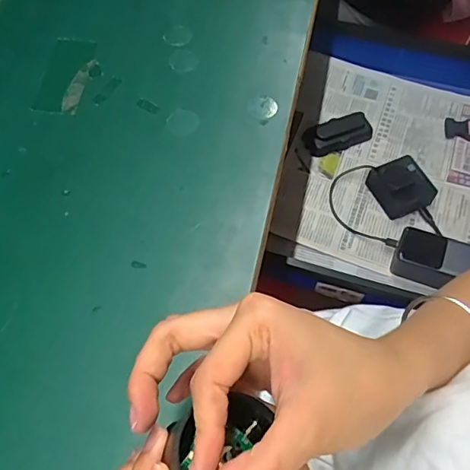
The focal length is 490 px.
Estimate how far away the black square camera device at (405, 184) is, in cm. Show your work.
Edges: (384, 163), (418, 210)
Real size ≈ 8.4 cm
Size in pixels = sqrt((418 - 384)^2 + (210 - 163)^2) = 58 px
Distance = focal length * real size / size in pixels = 490 * 8.4 / 58 = 71.0 cm
